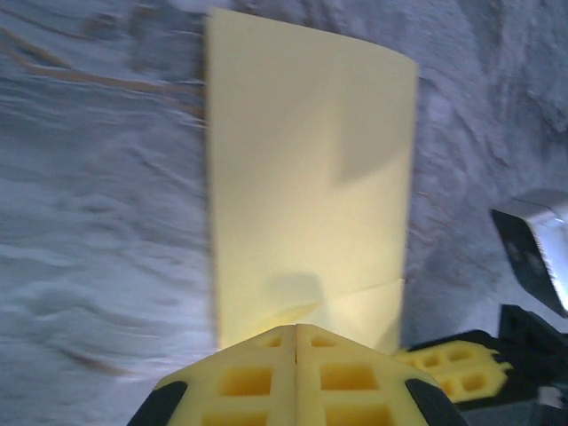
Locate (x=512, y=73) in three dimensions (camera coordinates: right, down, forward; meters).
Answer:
(0.153, -0.096, 0.234)

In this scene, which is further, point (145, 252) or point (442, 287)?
point (442, 287)

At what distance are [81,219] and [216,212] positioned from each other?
0.126 feet

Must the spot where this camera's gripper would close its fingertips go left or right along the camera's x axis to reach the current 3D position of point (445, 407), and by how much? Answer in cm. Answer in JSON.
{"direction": "right", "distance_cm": 2.4}

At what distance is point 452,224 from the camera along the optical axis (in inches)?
7.91

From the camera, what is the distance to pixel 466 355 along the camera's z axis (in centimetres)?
15.3

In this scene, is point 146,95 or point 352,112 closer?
point 146,95

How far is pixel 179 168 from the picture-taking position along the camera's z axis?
105mm

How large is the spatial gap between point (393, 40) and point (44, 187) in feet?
0.49

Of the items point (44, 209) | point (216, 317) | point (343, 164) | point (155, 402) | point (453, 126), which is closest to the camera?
point (155, 402)

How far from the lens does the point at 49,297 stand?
0.09 metres

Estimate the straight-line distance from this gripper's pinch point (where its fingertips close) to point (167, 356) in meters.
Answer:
0.04

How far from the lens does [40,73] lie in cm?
8.4

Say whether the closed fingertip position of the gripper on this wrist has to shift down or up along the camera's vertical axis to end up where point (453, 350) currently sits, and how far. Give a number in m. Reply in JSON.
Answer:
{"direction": "down", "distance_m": 0.027}

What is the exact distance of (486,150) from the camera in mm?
220

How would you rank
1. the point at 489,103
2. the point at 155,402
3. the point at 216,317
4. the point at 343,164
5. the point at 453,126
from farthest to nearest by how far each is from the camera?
1. the point at 489,103
2. the point at 453,126
3. the point at 343,164
4. the point at 216,317
5. the point at 155,402

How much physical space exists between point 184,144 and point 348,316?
0.10 meters

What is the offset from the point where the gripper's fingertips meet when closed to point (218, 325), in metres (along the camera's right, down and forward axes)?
(-0.025, 0.002, 0.024)

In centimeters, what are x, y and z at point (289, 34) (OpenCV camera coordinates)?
(0.1, -6.5, 12.6)

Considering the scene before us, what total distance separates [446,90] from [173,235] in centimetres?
16.4

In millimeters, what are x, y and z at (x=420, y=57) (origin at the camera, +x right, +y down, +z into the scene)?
(66, -78, 172)

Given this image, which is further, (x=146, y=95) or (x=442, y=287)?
(x=442, y=287)

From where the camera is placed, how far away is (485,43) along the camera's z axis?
0.692 feet

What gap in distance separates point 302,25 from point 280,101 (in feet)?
0.10

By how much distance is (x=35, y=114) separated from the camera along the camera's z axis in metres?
0.08

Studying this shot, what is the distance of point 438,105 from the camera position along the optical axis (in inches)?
7.27

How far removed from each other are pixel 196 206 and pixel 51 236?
0.128 ft
